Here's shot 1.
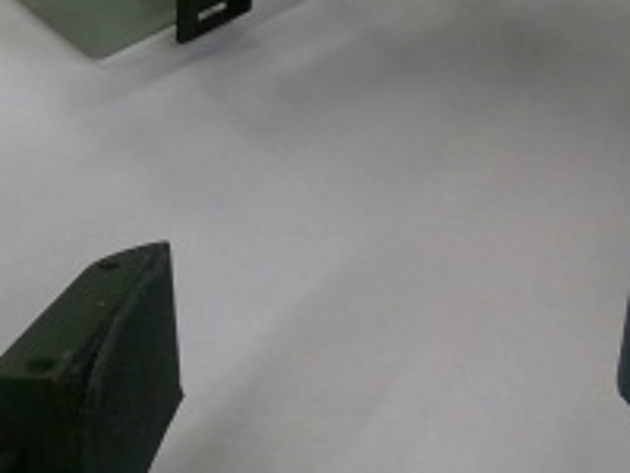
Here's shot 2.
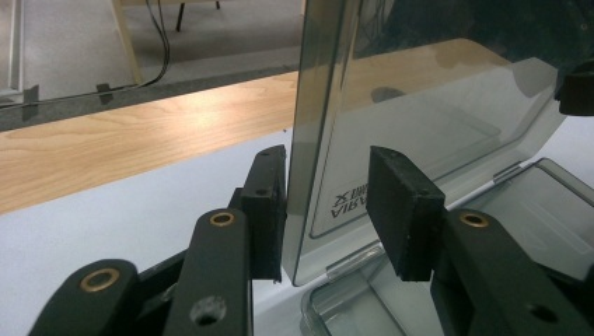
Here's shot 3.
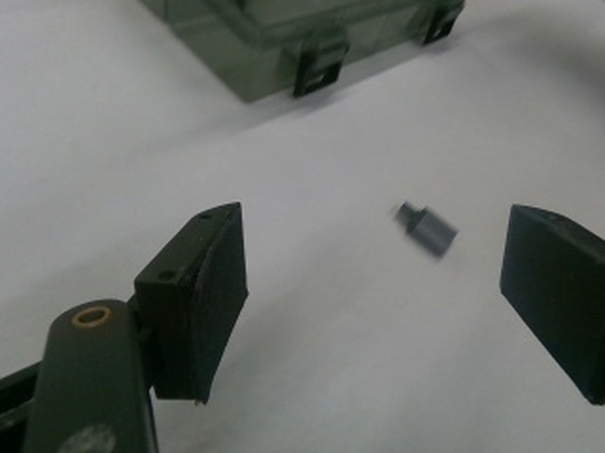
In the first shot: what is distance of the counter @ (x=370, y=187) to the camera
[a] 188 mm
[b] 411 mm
[a] 188 mm
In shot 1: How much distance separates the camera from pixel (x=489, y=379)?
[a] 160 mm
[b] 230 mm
[a] 160 mm
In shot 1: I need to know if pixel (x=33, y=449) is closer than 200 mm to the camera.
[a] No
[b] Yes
[b] Yes
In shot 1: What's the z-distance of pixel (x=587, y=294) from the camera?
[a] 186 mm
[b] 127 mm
[a] 186 mm
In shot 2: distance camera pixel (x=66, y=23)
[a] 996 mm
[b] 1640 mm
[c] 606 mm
[b] 1640 mm
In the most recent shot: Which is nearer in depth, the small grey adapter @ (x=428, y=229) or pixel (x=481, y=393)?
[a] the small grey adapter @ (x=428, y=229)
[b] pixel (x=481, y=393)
[b] pixel (x=481, y=393)
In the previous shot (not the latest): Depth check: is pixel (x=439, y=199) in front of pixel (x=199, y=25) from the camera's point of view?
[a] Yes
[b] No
[a] Yes
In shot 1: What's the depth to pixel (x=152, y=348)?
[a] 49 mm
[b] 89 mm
[b] 89 mm
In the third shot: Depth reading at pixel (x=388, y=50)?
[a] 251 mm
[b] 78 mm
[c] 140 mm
[a] 251 mm
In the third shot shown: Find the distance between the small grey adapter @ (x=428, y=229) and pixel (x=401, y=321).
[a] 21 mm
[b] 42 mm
[b] 42 mm
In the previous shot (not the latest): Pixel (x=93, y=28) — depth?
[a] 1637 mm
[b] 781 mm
[a] 1637 mm
